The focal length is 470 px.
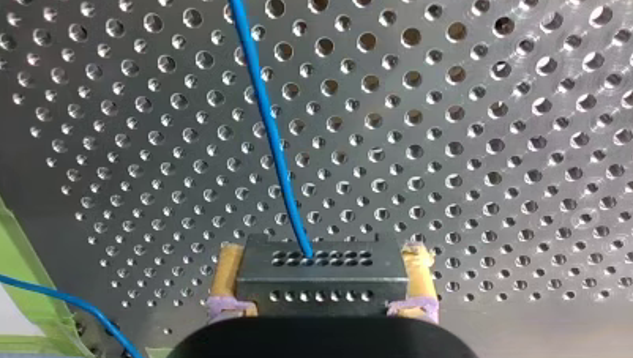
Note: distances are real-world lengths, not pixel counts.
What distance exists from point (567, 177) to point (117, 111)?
0.242 metres

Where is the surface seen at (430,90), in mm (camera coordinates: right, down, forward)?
(55, -43, 233)

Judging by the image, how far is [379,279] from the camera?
0.112m

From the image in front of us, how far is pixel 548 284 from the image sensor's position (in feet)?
0.957

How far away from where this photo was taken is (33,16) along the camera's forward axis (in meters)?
0.235

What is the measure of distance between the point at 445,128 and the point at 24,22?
0.709 feet

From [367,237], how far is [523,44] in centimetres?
13.5

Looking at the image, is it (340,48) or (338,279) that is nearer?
(338,279)

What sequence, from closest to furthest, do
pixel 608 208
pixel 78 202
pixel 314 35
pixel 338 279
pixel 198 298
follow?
pixel 338 279
pixel 314 35
pixel 608 208
pixel 78 202
pixel 198 298

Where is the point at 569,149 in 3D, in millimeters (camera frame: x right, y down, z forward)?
(128, -15, 242)

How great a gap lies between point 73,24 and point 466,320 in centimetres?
28.9

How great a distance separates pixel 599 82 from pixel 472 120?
0.189 feet

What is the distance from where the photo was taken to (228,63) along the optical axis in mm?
237

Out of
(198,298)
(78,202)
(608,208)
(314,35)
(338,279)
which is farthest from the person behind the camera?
(198,298)

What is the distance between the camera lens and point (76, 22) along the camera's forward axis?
23.4 centimetres

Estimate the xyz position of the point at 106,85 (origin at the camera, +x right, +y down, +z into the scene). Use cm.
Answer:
(-10.9, -4.8, 25.1)

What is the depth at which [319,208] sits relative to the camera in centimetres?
28.0

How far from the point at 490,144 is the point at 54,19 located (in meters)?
0.226

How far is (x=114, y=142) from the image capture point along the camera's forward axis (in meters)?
0.270

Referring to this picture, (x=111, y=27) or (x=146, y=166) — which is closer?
(x=111, y=27)

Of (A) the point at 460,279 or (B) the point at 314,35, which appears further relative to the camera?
(A) the point at 460,279

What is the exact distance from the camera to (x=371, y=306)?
0.115 metres

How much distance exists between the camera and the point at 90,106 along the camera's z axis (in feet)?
0.848
